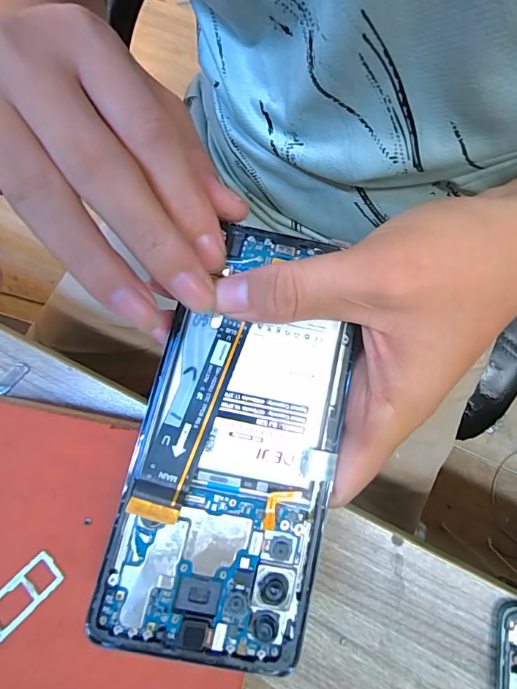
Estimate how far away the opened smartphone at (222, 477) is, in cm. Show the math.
Edges: (274, 232), (188, 660)
Real size across the view ~ 16.8 cm
Size in pixels = sqrt((274 - 188)**2 + (660 - 232)**2) = 437 px
Focal length ~ 410 px
Distance from the camera = focal length * real size / size in pixels = 410 * 16.8 / 437 = 15.8 cm
